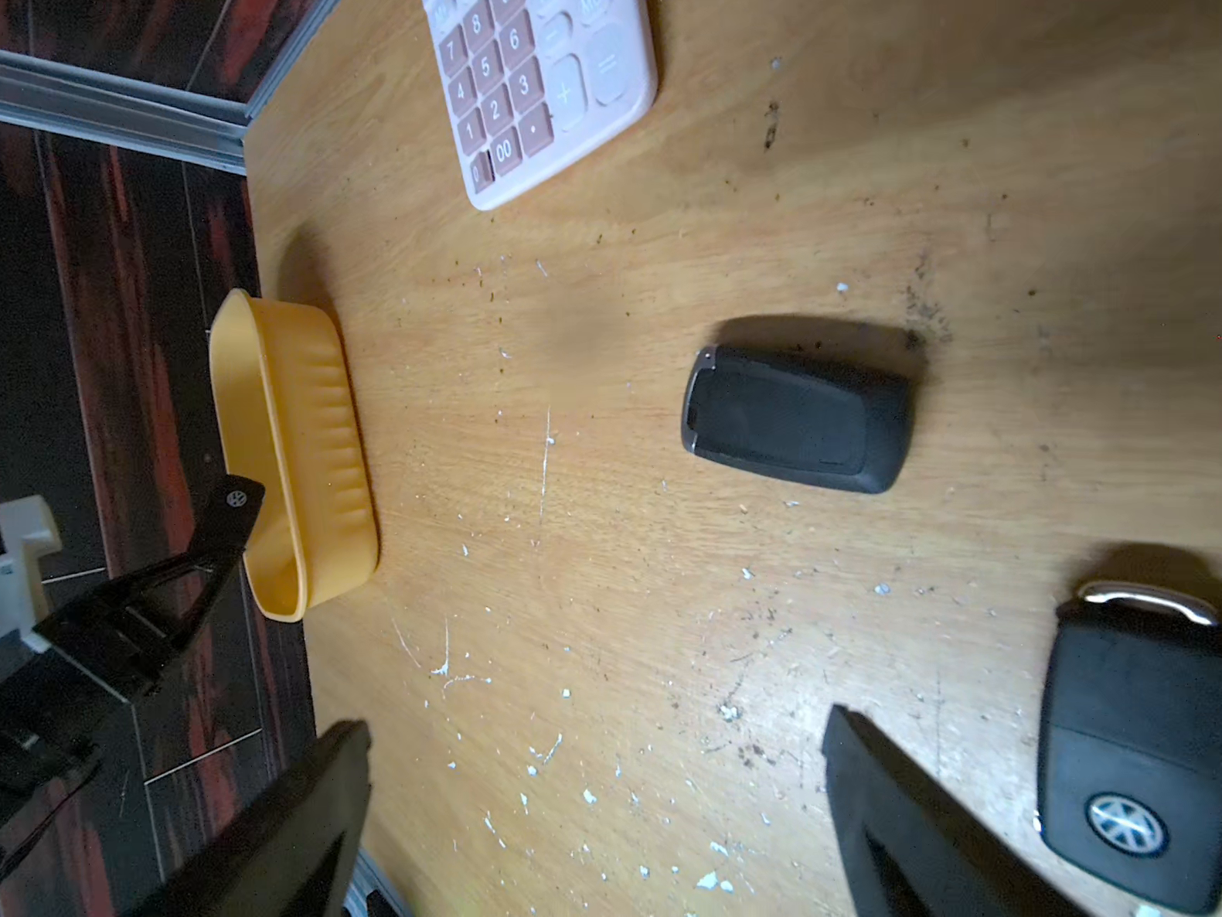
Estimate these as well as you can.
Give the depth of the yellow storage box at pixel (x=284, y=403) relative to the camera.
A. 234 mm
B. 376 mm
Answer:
B
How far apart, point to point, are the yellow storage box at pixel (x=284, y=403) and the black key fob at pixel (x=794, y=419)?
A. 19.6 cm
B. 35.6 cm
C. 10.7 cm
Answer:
B
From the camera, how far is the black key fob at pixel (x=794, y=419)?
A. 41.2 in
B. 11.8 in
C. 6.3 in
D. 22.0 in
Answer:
C
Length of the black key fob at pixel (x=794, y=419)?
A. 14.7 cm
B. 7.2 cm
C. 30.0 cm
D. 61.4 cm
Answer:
B
